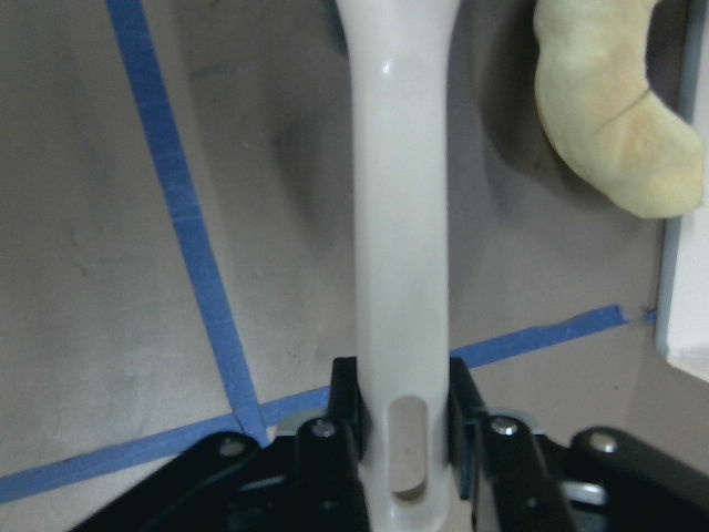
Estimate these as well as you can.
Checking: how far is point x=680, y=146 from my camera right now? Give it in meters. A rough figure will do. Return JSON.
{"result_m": 0.16}
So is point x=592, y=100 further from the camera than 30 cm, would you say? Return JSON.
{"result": false}
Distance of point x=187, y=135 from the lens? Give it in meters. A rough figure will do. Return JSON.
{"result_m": 0.17}
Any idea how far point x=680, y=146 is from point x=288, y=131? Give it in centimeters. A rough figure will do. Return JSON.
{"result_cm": 13}
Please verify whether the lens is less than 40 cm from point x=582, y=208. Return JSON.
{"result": true}
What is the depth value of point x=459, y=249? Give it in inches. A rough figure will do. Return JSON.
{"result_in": 7}
